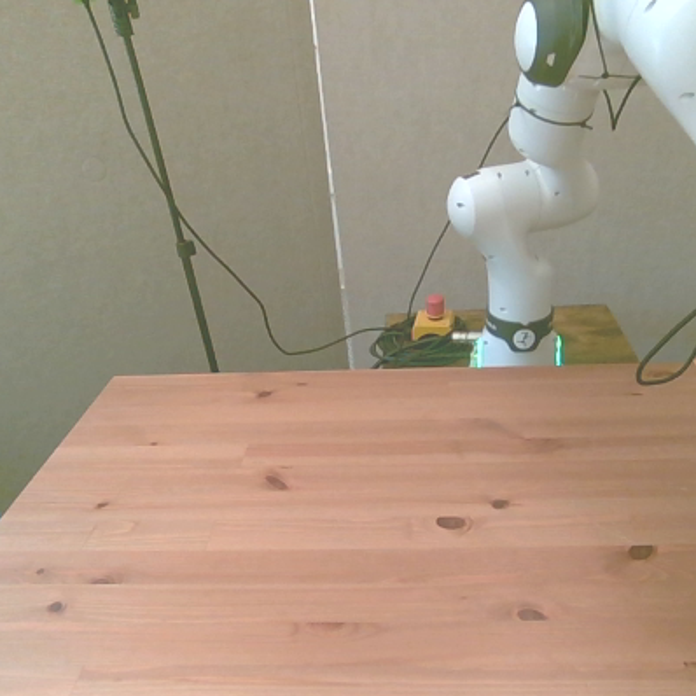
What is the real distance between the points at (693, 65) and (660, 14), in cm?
5.2
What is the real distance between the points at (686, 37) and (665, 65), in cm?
2.6
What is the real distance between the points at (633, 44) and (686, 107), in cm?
7.5
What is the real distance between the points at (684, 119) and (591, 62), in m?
0.169
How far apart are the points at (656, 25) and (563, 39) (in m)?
0.148
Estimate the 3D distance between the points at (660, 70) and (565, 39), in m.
0.154
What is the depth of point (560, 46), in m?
0.729
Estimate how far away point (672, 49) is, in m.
0.597
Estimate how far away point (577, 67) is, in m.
0.756
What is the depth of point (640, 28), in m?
0.613
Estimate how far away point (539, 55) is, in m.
0.744
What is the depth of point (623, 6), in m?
0.645
